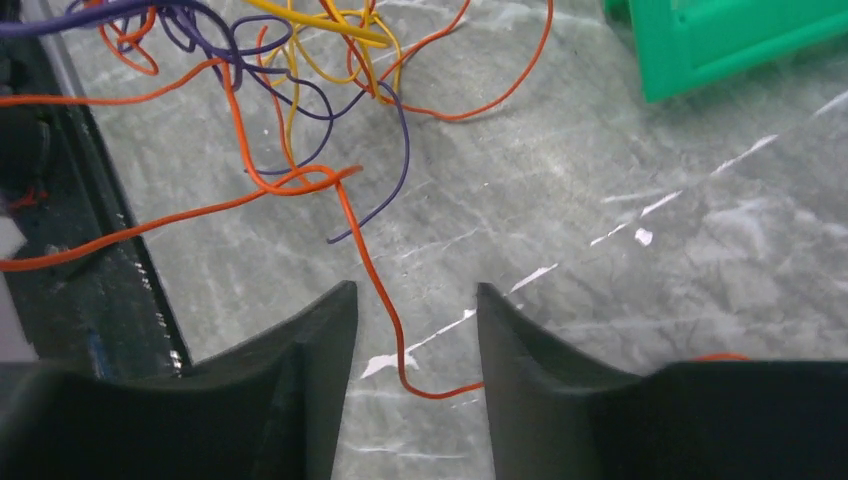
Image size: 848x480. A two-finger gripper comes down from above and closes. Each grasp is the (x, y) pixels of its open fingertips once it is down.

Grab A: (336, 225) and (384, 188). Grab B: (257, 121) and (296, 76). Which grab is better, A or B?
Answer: A

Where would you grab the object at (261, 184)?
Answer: [[327, 221], [371, 177]]

